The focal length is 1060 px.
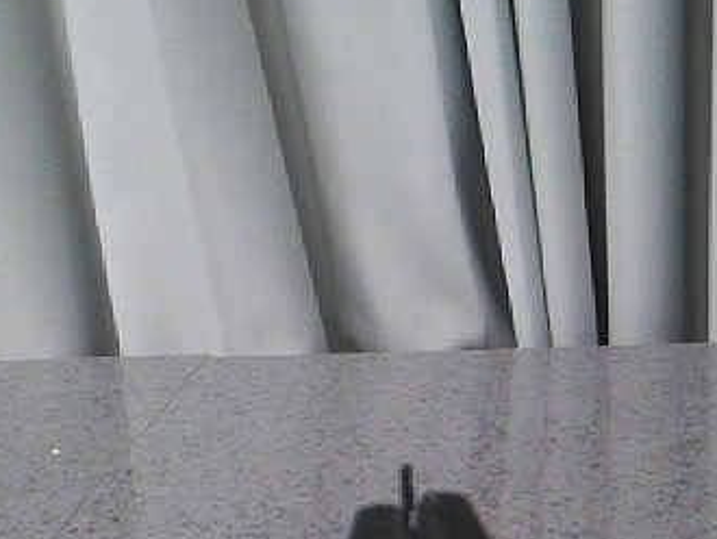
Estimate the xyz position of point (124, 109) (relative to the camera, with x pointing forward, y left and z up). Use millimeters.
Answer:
(630, 135, 93)

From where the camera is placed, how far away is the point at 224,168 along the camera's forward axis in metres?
0.624

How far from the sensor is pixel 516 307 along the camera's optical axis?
640mm

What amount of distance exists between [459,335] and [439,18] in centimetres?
19.4

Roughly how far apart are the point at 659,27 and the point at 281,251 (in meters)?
0.254

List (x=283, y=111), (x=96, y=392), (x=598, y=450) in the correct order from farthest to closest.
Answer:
(x=283, y=111) > (x=96, y=392) > (x=598, y=450)

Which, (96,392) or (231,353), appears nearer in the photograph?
(96,392)

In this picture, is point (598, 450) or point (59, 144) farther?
point (59, 144)

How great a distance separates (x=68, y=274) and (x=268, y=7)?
20.8cm

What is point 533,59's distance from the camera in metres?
0.602

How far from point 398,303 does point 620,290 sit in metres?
0.138

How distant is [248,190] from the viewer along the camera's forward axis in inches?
24.78

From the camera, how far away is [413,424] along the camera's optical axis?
51.5 cm

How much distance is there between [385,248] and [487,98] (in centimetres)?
11.5

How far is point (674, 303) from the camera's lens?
63.5cm

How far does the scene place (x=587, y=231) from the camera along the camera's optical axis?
0.627 m

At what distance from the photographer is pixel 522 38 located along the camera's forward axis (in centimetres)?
60.0

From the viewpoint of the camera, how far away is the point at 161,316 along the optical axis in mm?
661

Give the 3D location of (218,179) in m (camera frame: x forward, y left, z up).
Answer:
(0.625, 0.081, 0.052)

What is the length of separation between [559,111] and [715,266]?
0.128 m

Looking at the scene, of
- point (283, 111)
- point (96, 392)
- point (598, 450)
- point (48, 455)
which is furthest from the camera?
point (283, 111)

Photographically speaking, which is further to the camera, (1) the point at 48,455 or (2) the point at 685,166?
(2) the point at 685,166

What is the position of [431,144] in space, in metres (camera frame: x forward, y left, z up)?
(0.636, -0.044, 0.075)
